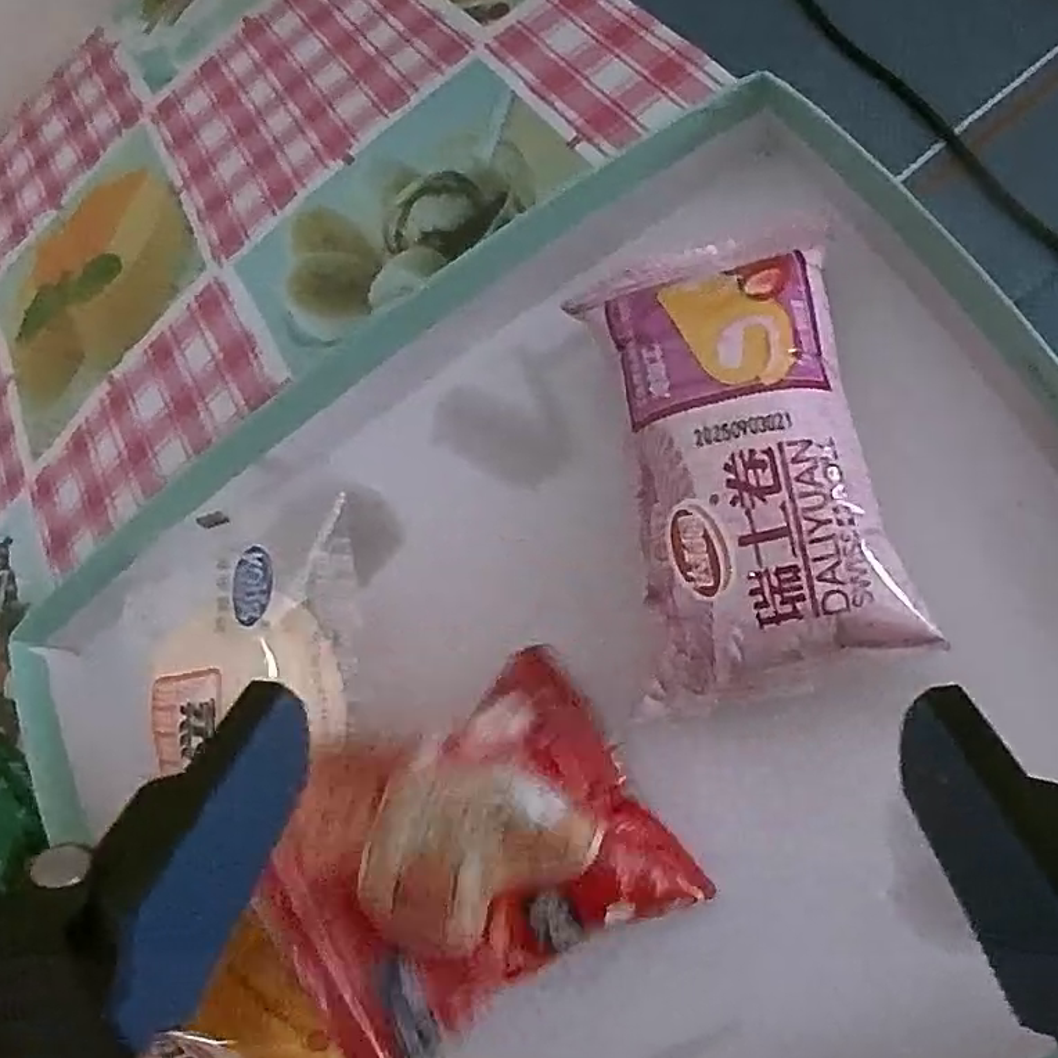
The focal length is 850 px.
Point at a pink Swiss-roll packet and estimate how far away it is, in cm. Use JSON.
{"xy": [756, 478], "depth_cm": 16.3}
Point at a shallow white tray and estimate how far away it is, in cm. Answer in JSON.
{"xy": [985, 298], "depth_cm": 17.3}
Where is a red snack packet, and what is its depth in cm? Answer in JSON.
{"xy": [542, 810], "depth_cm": 15.1}
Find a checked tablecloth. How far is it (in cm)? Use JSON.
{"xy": [251, 76], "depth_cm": 31.5}
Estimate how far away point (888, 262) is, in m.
0.20
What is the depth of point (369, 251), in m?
0.26
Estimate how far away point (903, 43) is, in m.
0.23
